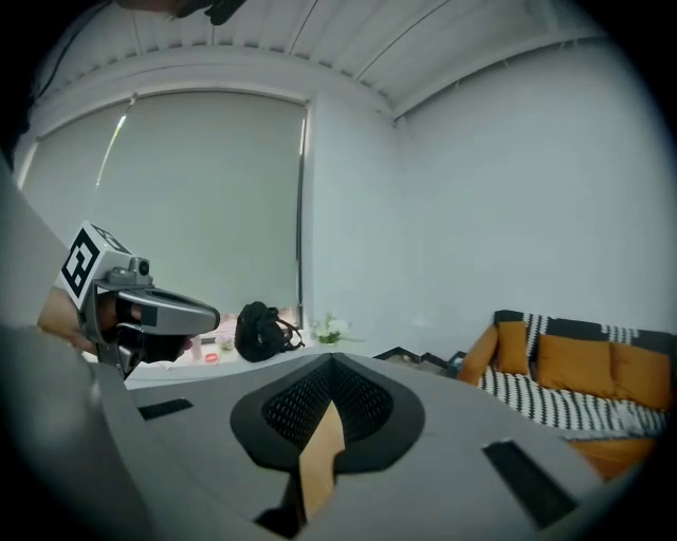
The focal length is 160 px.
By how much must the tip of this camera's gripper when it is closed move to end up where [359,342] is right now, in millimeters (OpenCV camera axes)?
(212, 529, 1195)

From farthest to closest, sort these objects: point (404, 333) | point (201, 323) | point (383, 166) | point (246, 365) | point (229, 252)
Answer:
point (404, 333) > point (383, 166) > point (229, 252) > point (246, 365) > point (201, 323)

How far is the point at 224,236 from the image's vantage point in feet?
3.17

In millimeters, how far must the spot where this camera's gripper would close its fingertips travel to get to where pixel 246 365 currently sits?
1063

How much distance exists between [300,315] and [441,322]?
1.26 m

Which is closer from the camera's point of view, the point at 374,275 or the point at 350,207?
the point at 350,207

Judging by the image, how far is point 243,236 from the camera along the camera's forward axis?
1.03 m

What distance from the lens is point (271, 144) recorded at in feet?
3.41

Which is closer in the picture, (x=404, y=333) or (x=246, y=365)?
(x=246, y=365)

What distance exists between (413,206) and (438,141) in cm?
71.9

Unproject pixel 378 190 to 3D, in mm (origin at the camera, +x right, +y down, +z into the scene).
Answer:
(383, -755, 1304)

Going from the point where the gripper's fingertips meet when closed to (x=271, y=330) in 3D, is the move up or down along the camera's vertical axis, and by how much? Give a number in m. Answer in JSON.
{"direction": "down", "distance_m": 0.279}

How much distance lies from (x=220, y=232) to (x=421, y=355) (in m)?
2.01

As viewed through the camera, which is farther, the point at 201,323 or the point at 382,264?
the point at 382,264

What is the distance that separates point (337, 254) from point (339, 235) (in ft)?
0.46

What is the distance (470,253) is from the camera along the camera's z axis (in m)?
1.05

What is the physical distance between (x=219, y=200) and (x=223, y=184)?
0.12 meters

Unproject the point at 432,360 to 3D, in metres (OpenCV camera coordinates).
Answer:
(0.949, 0.842, 1.317)

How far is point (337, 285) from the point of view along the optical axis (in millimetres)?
1157

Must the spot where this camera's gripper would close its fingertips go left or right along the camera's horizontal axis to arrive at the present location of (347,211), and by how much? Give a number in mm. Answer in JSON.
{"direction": "right", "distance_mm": 99}

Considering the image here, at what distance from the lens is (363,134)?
1203mm

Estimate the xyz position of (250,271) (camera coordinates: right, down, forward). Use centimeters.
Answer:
(-61.5, -3.0, 107.7)

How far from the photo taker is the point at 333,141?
1063 millimetres

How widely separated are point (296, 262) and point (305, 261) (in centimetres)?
11.8

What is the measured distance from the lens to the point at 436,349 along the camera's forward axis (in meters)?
1.30

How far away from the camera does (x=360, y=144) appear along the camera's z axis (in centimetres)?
119.0

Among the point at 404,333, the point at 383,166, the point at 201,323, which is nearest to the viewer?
the point at 201,323
